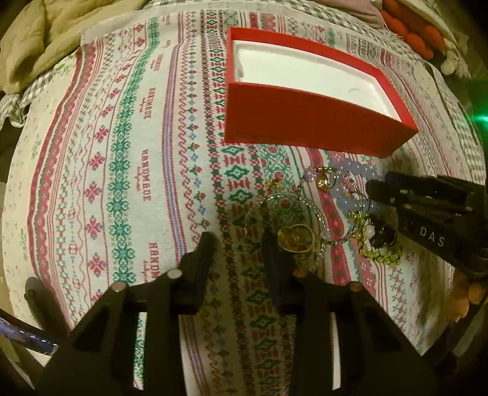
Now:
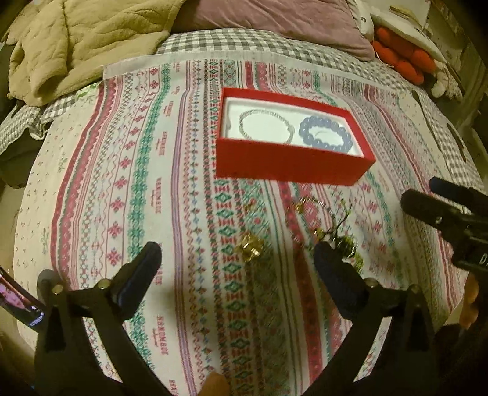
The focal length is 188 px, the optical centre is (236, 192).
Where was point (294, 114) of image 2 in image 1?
[318, 66]
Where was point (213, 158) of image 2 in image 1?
[220, 117]
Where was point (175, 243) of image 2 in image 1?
[176, 241]
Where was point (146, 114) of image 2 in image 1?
[129, 72]
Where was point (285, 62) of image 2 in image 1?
[296, 16]
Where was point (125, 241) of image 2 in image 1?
[107, 242]
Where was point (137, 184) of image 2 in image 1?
[117, 161]
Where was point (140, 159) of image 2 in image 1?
[119, 126]
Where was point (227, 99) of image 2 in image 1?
[235, 42]
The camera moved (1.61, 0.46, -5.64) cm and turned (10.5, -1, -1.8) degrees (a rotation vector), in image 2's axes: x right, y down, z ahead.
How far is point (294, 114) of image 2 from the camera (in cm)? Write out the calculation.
In image 1: (318, 66)
Lens distortion: too large to triangulate
Depth by eye ≈ 21.3 cm
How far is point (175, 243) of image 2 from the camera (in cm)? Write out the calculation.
In image 1: (176, 241)
Lens distortion: small
With the camera's turn undone = (176, 241) rotated by (-10.5, 1, 1.8) degrees = (174, 278)
Parallax in y = 278 - 243 = 35 px
Pixels from centre = 278 - 192 = 86 px
Depth = (focal length × move down - pixels from centre × move ahead) / parallax = (188 × 0.46 - 86 × (-5.64)) / 35 = (86.48 - (-485.04)) / 35 = 571.52 / 35 = 16.3 cm
